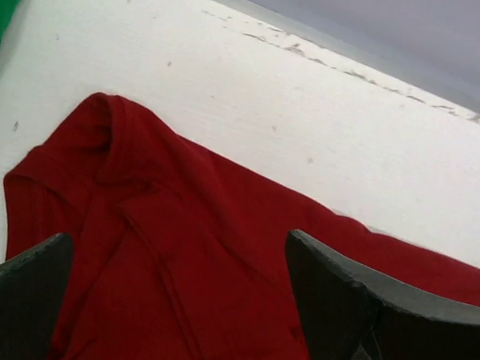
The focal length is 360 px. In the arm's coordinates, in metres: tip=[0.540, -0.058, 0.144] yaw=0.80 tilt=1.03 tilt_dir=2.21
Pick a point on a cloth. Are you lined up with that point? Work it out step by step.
Cloth: at (180, 310)
Going straight down, the gripper lands at: (140, 239)
Offset right in the picture ≈ 0.031 m
Offset up in the picture ≈ -0.052 m
Picture right, in the arm's axes = (cos(yaw), sin(yaw)) = (cos(0.80), sin(0.80)) = (0.697, 0.717)
Picture up, in the arm's axes = (-sin(yaw), cos(yaw)) = (-0.717, 0.697)
Move = offset right · picture right + offset up · picture up = 0.031 · (0.697, 0.717) + (-0.052) · (-0.717, 0.697) = (0.059, -0.014) m
New position = tip + move = (0.540, -0.058) + (0.059, -0.014) = (0.599, -0.072) m
Length of the move = √(0.059² + (-0.014)²) = 0.061 m
Lined up (within 0.02 m)? 0.061 ≥ 0.02, so no
